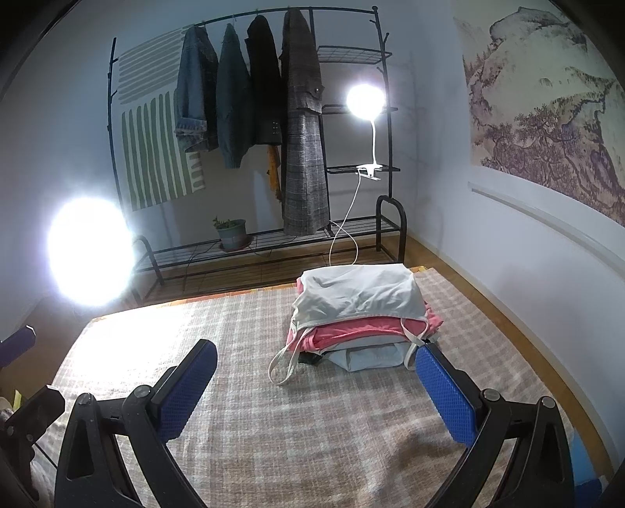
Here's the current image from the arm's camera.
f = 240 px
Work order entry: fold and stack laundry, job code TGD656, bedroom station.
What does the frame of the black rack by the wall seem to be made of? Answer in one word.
Metal
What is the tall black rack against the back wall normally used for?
It is normally used for hanging clothes and storing things on its shelves.
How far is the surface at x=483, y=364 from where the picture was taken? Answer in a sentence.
The surface at x=483, y=364 has a depth from the camera of 13.7 inches.
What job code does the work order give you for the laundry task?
The job code is TGD656.
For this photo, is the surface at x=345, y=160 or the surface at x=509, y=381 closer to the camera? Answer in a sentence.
In this photo, of the surface at x=345, y=160 and the surface at x=509, y=381, the one closer to the camera is the surface at x=509, y=381.
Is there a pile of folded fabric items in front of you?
Yes, a pile of folded fabric items is sitting in front of you.
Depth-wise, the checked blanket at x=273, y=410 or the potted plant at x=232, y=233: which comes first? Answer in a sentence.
Out of the checked blanket at x=273, y=410 and the potted plant at x=232, y=233, closest to the camera is the checked blanket.
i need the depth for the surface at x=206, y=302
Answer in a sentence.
The surface at x=206, y=302 has a depth from the camera of 23.8 inches.
